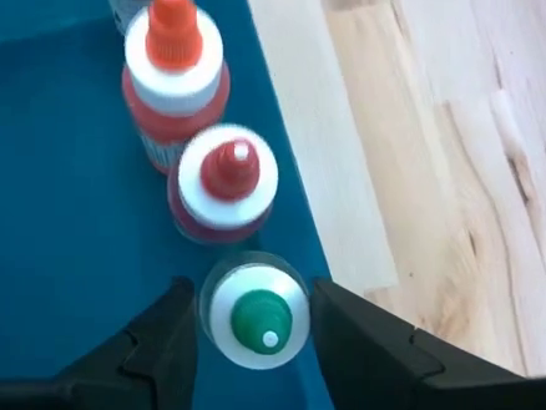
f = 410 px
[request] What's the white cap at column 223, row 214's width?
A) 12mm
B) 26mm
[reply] B)
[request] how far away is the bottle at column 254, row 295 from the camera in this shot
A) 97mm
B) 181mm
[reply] A)
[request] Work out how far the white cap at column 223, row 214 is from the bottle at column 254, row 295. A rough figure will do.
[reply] 23mm.
